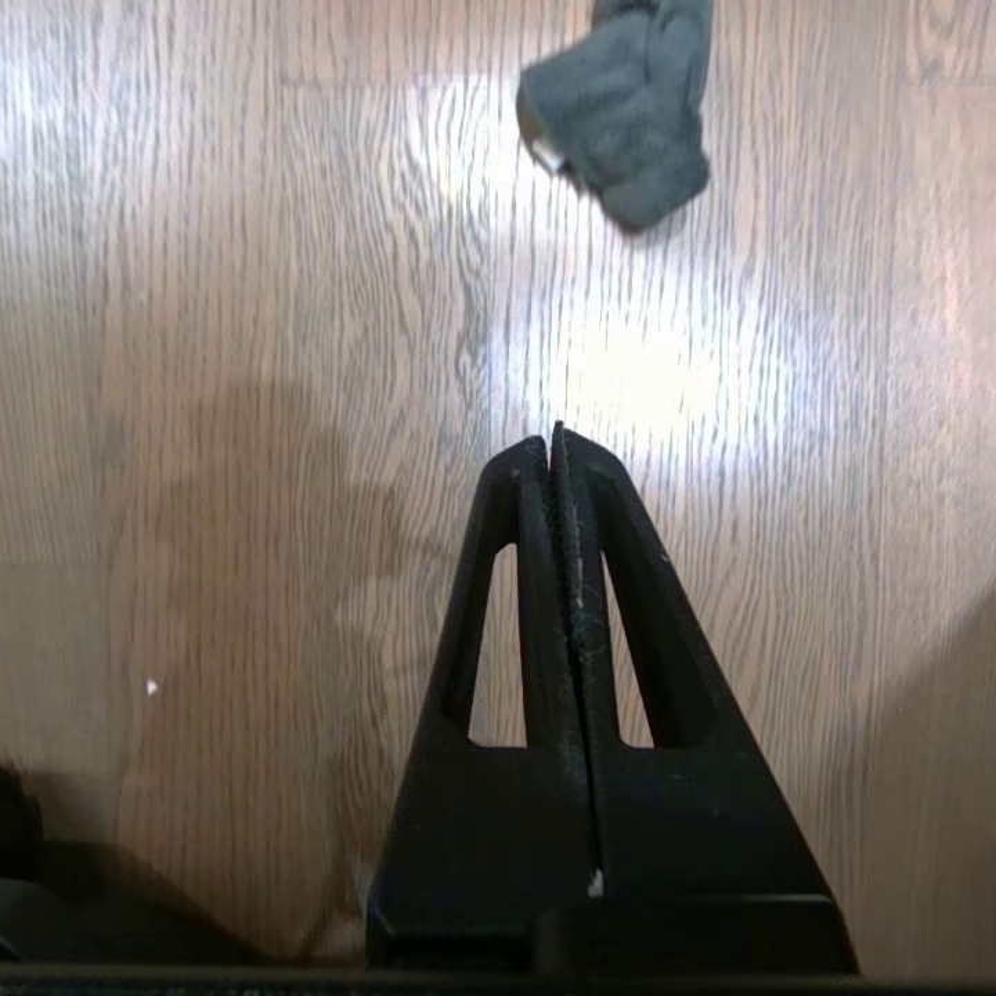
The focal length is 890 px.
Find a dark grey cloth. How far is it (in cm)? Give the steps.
Pixel: (614, 91)
Edge pixels: (520, 112), (698, 115)
Apparent size = √((698 - 520)² + (115 - 112)²) = 178 px
Actual size ≈ 10.5 cm
Depth = focal length · actual size / apparent size = 890 · 10.5 / 178 = 52.5 cm
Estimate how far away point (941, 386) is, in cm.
57.3
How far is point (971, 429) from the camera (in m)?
0.57
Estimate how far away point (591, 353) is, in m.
0.57
